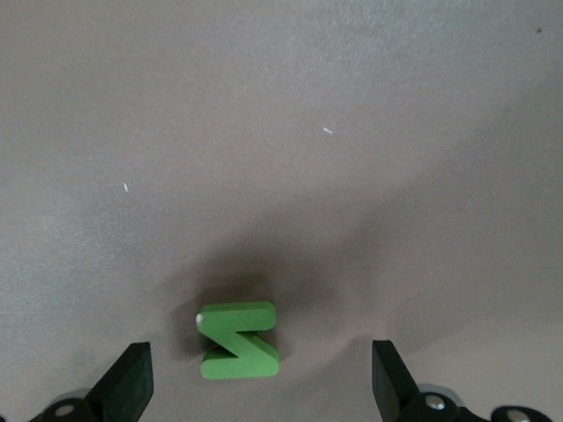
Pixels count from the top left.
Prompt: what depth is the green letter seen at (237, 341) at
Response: 0.150 meters

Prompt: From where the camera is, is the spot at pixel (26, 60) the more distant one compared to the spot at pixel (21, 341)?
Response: no

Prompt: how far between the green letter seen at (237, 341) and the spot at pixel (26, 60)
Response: 0.132 meters

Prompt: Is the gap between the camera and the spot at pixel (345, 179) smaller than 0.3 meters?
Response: yes

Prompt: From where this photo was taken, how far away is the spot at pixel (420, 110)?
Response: 0.141 meters

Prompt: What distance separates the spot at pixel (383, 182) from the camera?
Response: 0.146 meters

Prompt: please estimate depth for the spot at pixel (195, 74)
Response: 0.141 meters

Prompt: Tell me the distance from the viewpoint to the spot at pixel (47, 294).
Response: 0.159 meters

